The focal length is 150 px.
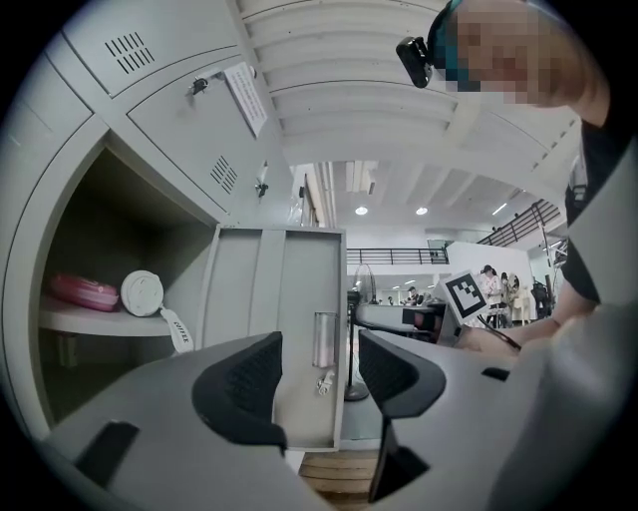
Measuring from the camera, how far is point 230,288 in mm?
248

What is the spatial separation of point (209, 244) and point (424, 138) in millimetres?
1896

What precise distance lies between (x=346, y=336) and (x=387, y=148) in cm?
167.6

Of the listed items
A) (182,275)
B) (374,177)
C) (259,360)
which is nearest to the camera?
(259,360)

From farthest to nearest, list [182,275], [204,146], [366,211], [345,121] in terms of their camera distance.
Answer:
[366,211]
[345,121]
[182,275]
[204,146]

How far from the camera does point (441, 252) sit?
6080mm

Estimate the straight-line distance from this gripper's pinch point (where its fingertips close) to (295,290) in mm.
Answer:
151

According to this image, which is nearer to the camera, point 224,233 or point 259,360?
point 259,360

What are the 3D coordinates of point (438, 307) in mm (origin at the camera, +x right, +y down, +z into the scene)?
(159, 68, 163)

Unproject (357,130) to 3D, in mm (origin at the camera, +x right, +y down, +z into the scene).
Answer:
(405, -1278, 1242)

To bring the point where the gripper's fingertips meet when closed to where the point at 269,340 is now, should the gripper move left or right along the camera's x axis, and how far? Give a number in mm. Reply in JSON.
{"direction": "left", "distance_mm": 41}

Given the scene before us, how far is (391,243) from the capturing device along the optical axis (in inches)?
261.68

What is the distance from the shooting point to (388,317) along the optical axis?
17.9 centimetres

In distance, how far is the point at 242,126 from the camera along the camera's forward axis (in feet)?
0.994

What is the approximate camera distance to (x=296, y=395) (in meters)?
0.195

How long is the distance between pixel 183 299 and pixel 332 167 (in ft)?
16.230

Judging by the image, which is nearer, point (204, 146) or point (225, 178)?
point (204, 146)

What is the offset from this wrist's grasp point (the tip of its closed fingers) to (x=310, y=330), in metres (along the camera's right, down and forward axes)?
(-0.019, 0.069, 0.123)

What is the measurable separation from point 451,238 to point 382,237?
3432mm

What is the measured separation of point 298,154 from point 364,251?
598.9 cm

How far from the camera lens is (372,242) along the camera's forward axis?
22.386ft

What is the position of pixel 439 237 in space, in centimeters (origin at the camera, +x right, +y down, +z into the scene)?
(578.1, -91.4, 601.6)

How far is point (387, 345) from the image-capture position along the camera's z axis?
0.079 m

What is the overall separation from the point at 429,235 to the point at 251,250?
8200 mm

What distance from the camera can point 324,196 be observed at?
17.395 feet

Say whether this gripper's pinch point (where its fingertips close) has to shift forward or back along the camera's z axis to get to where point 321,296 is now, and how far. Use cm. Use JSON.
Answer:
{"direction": "forward", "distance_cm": 14.1}

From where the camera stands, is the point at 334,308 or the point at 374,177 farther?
the point at 374,177
